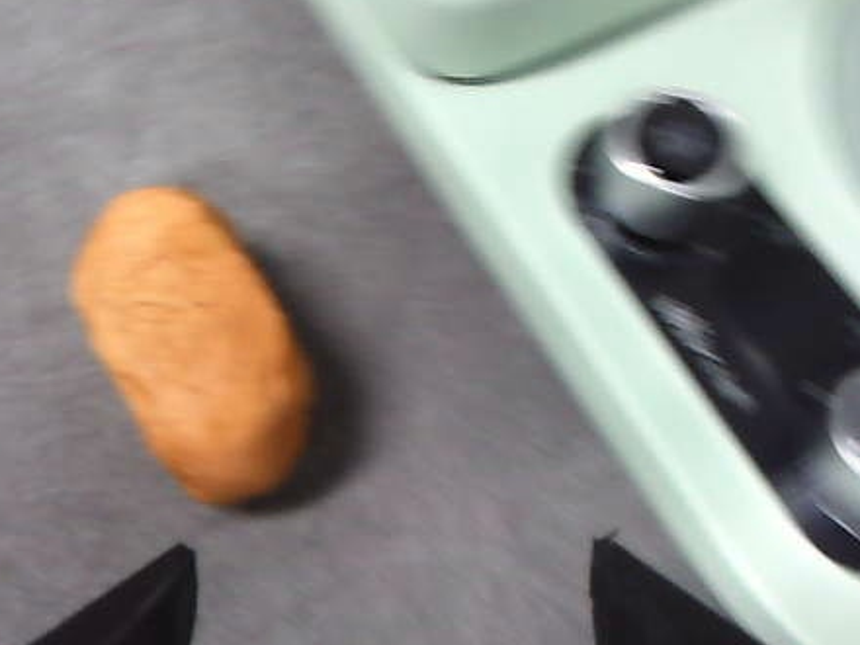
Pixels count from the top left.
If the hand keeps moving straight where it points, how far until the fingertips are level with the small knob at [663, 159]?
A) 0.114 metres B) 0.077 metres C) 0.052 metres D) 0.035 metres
A) 0.114 metres
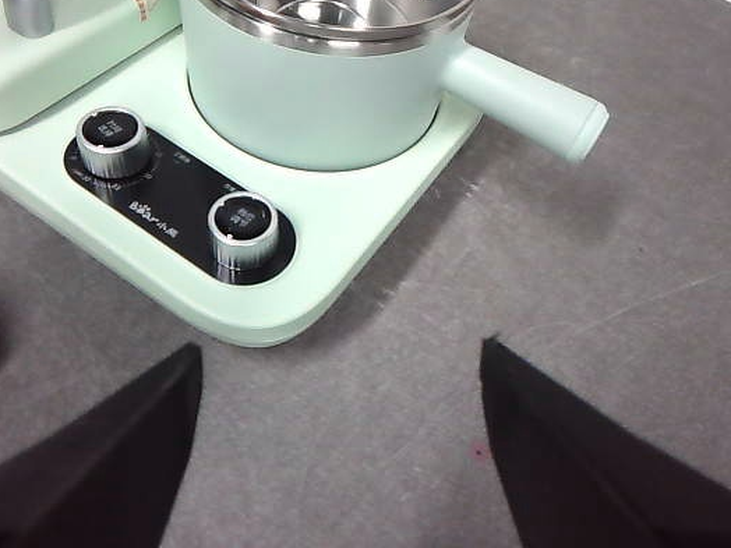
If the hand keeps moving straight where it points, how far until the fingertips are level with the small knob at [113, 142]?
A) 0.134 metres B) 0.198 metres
B) 0.198 metres
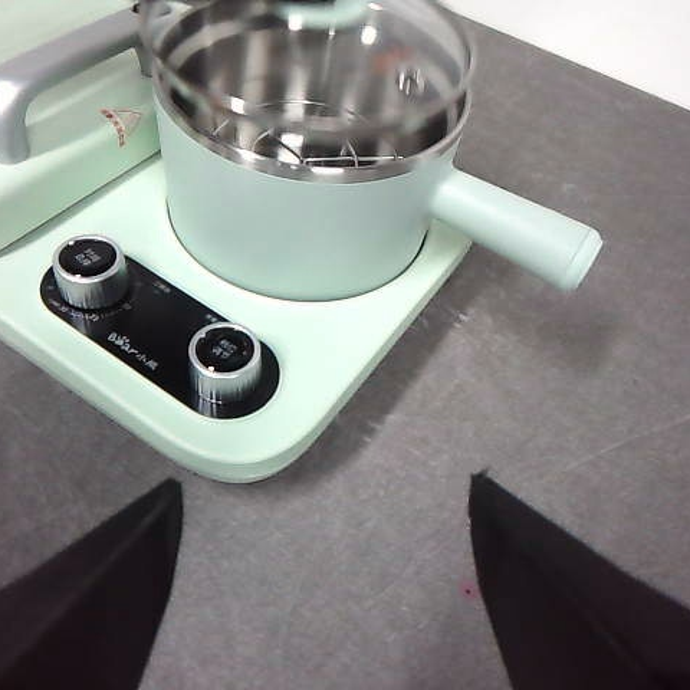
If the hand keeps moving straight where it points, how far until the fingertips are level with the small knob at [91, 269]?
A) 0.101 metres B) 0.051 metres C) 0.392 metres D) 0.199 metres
D) 0.199 metres
